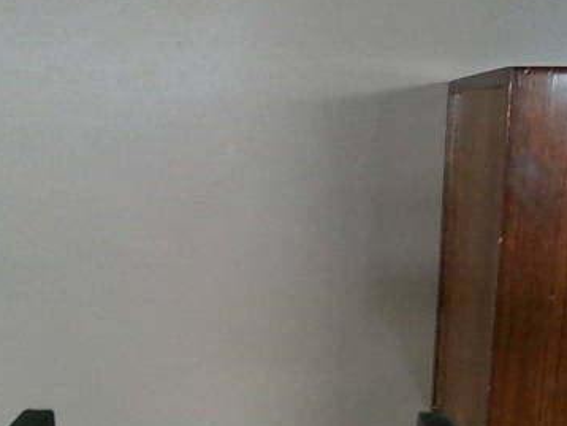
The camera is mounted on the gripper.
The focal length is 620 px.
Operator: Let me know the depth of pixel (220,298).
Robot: It's 25.8 inches away.
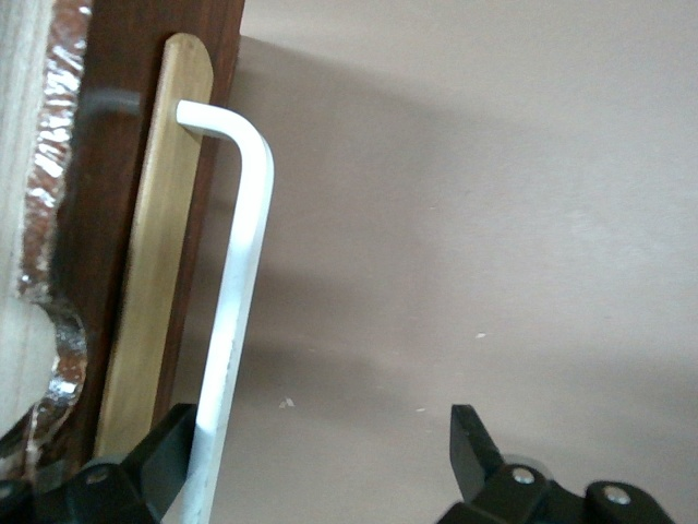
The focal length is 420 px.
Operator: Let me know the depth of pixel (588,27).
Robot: It's 9.9 inches away.
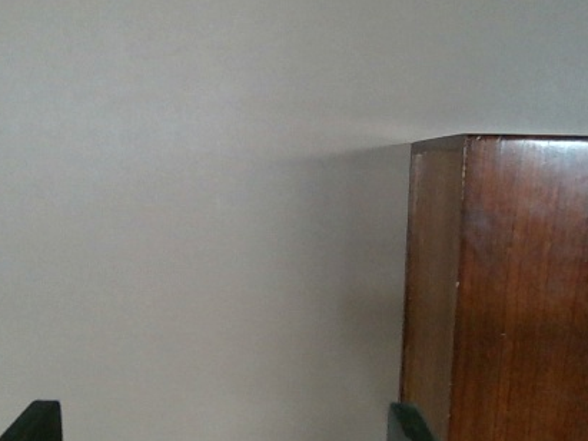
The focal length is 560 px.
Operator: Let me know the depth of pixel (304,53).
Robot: It's 24.6 inches away.
